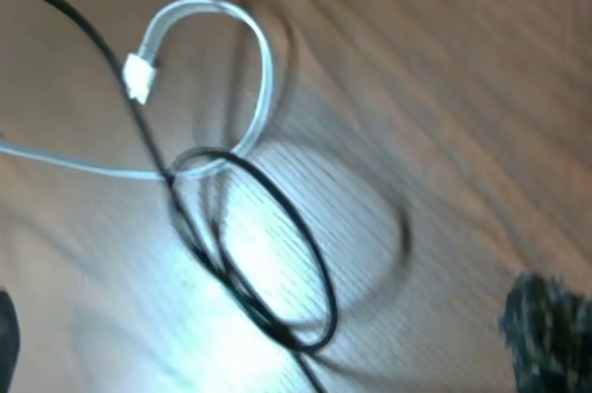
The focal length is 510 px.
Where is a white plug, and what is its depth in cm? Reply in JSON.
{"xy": [138, 69], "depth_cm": 30.5}
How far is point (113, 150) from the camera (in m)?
0.320
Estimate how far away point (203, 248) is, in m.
0.292
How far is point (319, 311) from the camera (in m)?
0.262
